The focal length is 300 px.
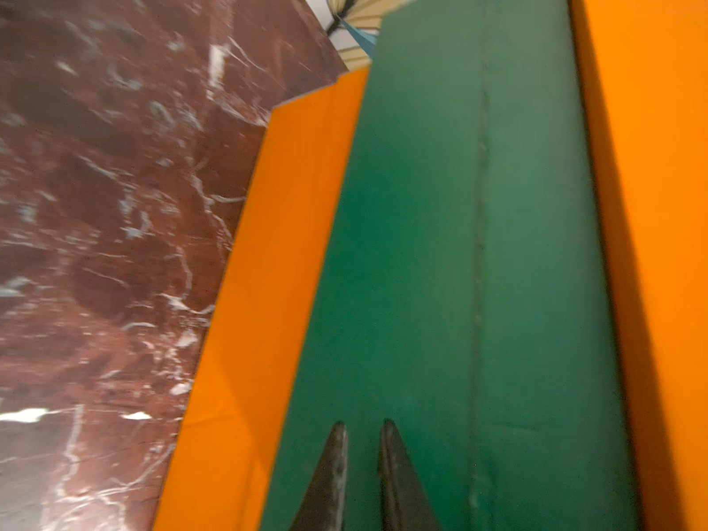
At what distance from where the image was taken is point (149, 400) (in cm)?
19.4

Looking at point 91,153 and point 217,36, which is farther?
point 217,36

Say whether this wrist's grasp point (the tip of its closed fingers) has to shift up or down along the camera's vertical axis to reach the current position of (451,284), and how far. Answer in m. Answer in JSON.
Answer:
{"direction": "up", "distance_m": 0.043}

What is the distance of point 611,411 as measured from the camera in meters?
0.079

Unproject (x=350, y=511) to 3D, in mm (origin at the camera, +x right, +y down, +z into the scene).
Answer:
(-1, 76, 98)

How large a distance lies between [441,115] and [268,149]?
0.602ft

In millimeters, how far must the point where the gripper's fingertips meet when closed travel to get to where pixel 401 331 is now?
35

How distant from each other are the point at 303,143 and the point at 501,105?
0.167 meters

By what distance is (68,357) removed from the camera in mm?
162

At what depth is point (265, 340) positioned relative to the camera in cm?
19.5

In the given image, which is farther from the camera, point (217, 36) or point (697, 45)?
point (217, 36)

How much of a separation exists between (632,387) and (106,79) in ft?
0.912

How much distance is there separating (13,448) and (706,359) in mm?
262

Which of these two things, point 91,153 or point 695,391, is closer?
point 695,391

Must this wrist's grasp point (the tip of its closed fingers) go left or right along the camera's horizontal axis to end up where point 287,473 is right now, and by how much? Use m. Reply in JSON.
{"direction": "left", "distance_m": 0.029}

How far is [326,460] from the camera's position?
7.6 centimetres

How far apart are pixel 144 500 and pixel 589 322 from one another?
0.842 ft

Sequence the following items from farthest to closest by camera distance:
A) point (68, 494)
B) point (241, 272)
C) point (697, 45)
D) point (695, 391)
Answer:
point (241, 272) > point (68, 494) > point (697, 45) > point (695, 391)

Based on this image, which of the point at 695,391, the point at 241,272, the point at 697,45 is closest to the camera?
the point at 695,391

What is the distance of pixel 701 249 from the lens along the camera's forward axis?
74 millimetres

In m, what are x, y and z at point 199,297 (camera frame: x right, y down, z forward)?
(-0.114, 0.022, 0.225)

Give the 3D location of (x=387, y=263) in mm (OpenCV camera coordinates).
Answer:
(14, -1, 127)

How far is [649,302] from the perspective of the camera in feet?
0.248

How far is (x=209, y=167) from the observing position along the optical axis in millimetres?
235

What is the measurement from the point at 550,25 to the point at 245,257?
0.728 feet

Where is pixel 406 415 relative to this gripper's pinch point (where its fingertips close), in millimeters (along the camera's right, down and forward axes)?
(15, -2, 7)

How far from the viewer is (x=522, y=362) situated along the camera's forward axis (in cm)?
9.2
